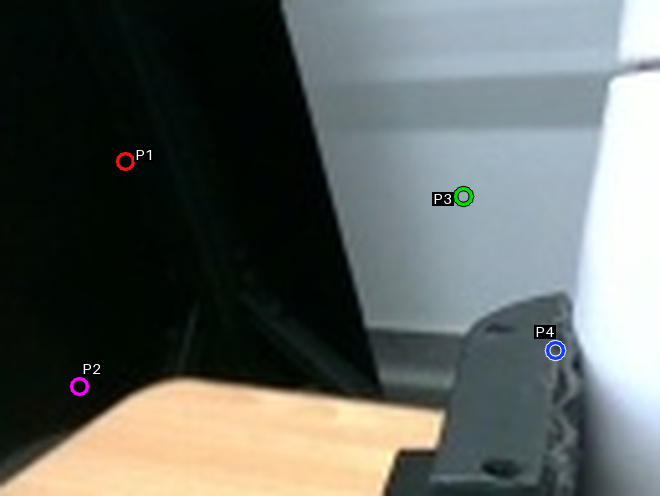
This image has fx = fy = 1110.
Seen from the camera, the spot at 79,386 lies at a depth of 1.59 m.
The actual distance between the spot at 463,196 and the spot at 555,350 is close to 1.50 m.
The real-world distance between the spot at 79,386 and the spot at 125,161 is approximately 0.31 m.
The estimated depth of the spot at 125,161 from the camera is 1.57 m.
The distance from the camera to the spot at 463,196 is 1.58 m.
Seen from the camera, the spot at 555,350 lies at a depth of 0.09 m.
